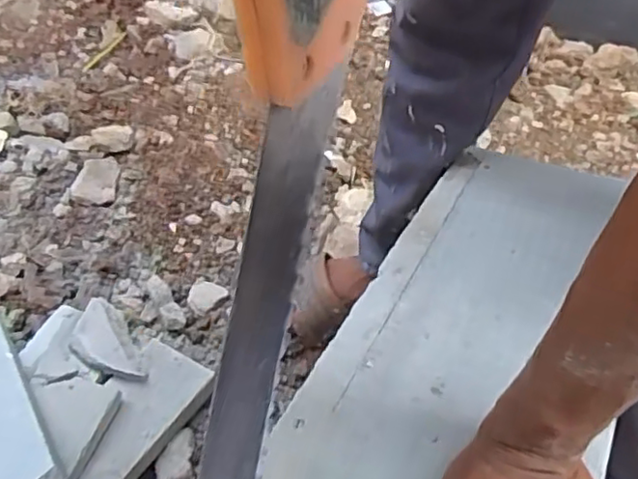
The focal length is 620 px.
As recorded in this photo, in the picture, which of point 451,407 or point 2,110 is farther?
point 2,110

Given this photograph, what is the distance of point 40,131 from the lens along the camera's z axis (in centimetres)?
105.1

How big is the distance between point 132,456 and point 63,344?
0.538ft

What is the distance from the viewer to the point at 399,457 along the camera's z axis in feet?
1.319

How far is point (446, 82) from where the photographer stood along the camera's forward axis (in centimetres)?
57.5

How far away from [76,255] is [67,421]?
0.975ft

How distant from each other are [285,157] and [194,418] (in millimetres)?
530

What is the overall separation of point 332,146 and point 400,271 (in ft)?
1.961

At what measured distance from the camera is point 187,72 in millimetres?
1178

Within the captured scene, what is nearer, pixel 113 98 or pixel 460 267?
pixel 460 267

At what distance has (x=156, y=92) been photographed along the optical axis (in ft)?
3.787

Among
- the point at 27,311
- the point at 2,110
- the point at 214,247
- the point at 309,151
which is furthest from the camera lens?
the point at 2,110

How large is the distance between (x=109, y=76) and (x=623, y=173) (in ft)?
3.052

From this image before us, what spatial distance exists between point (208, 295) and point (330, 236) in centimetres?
19.4

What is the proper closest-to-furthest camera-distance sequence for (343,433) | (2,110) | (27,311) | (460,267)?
(343,433)
(460,267)
(27,311)
(2,110)

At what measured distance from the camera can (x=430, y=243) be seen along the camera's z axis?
54.8 centimetres

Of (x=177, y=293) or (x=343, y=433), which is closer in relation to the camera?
(x=343, y=433)

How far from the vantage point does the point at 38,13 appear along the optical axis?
125.0cm

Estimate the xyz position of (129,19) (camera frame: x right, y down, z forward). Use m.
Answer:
(-0.383, -0.448, 1.260)

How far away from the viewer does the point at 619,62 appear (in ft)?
3.908

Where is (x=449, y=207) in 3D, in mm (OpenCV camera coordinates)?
(124, -31, 584)

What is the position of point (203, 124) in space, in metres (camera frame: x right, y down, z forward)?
(-0.201, -0.203, 1.090)

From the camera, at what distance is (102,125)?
1077 mm
